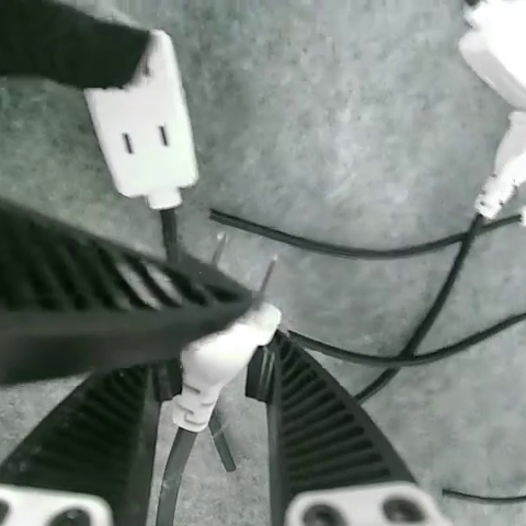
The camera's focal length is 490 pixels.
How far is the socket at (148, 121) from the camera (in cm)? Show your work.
Real size: about 3.0 cm
Edges: (97, 134), (187, 113)
Size in pixels = sqrt((187 - 97)^2 + (134 - 113)^2) = 92 px
Depth = focal length * real size / size in pixels = 490 * 3.0 / 92 = 16.0 cm
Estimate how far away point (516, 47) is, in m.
0.160
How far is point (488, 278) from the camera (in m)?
0.216
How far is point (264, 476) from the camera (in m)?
0.238
